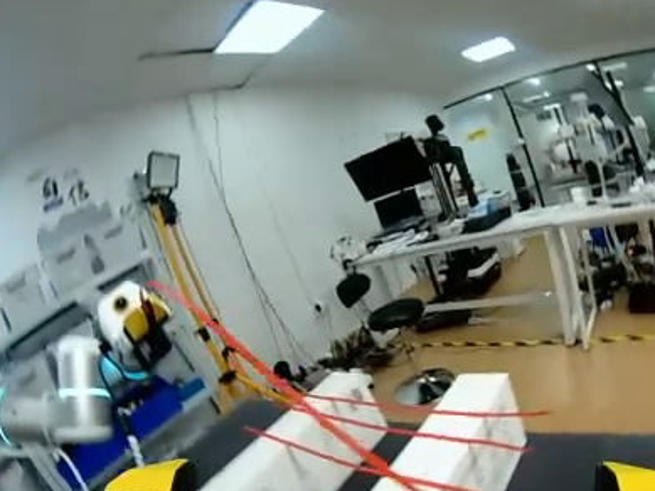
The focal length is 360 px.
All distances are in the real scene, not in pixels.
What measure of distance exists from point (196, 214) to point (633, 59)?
612.0 centimetres

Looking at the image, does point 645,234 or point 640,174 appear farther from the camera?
point 645,234

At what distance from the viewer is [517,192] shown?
463.5 centimetres

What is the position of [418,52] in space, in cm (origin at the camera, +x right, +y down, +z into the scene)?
(93.4, -234.4, 369.3)

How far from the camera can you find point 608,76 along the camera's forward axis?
1.399 meters

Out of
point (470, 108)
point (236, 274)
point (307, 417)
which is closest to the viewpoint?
point (307, 417)

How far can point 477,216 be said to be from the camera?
1.858 m

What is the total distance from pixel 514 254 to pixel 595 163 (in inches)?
66.03

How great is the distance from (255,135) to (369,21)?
4.704 ft

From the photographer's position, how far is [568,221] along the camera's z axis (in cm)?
138.9

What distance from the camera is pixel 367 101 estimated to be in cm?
439.7

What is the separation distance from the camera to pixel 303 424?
1.332 ft

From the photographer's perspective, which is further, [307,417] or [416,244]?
[416,244]

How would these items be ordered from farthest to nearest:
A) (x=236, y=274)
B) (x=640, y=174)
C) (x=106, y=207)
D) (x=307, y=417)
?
(x=236, y=274)
(x=106, y=207)
(x=640, y=174)
(x=307, y=417)

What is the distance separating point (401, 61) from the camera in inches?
151.08

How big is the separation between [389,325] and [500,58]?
4604 mm

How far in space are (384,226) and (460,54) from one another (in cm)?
295.3

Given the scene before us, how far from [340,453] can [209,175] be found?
267.9 centimetres

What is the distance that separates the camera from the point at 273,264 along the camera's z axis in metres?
2.965

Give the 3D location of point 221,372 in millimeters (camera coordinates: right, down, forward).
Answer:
(-681, 746, 2031)

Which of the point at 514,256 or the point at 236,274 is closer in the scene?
the point at 236,274

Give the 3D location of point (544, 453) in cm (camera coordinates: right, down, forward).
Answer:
(24.1, 23.0, 29.3)

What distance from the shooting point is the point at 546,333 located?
182.8cm
